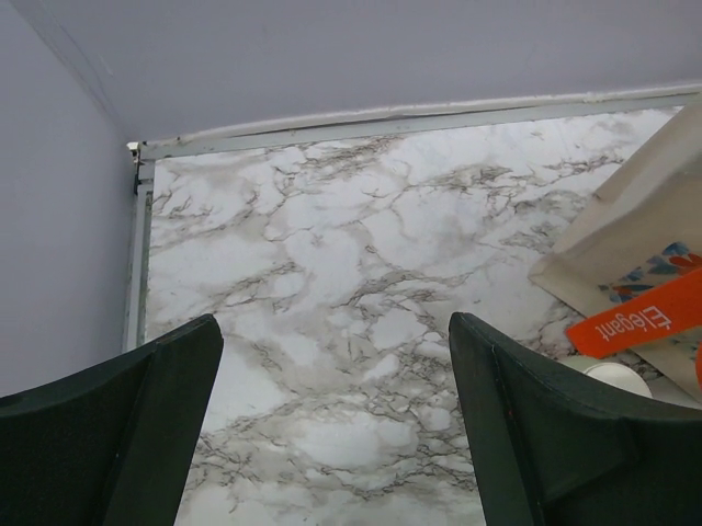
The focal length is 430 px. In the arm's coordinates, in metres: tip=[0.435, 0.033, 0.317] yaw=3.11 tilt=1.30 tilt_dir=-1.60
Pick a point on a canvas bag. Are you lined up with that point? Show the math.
Canvas bag: at (634, 238)
Spot straight below the gripper: (347, 414)
Offset right in the picture ≈ 0.229 m
Offset up in the picture ≈ 0.113 m
Picture right, in the arm's axes = (cos(yaw), sin(yaw)) = (cos(3.11), sin(3.11)) = (-1.000, 0.032)
Picture up, in the arm's axes = (-sin(yaw), cos(yaw)) = (-0.032, -1.000)
Move = offset right · picture right + offset up · picture up = 0.229 · (-1.000, 0.032) + 0.113 · (-0.032, -1.000) = (-0.233, -0.106) m
New position = tip + move = (0.435, 0.033) + (-0.233, -0.106) = (0.202, -0.073) m
Distance to move = √((-0.233)² + (-0.106)²) = 0.256 m
Lined up (within 0.02 m)? 0.256 ≥ 0.02, so no
